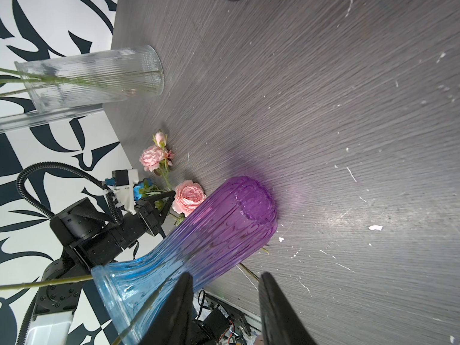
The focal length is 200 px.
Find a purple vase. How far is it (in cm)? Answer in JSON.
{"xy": [231, 225], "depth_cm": 26.2}
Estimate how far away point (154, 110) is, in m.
0.47
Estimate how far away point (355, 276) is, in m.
0.24
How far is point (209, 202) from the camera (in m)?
0.28
